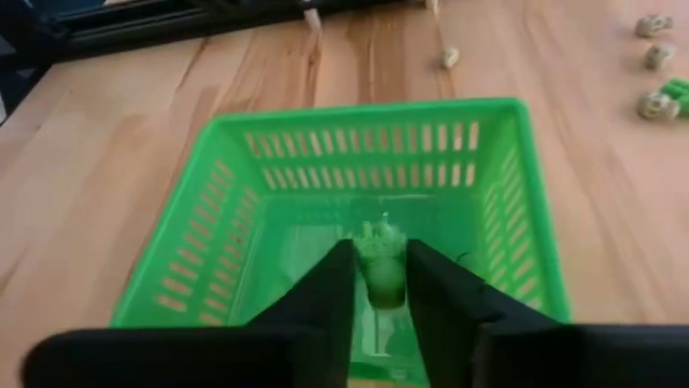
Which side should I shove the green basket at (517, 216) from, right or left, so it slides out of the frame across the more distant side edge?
right

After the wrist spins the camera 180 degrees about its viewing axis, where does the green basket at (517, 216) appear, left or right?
left

